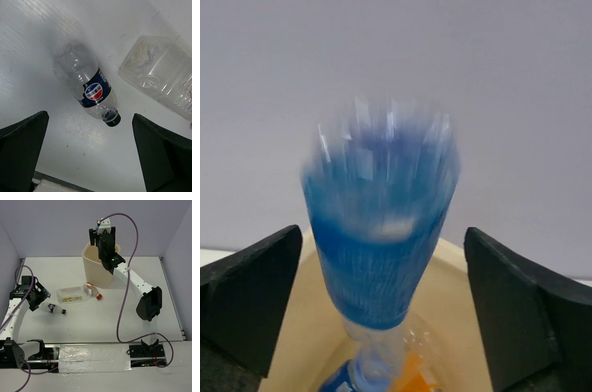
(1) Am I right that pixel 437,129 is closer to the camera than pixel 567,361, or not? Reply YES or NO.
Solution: NO
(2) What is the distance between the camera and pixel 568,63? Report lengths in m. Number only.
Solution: 0.286
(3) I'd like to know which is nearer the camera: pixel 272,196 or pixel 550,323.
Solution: pixel 550,323
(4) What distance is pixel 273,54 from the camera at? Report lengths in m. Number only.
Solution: 0.297
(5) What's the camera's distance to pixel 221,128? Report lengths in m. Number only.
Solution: 0.366
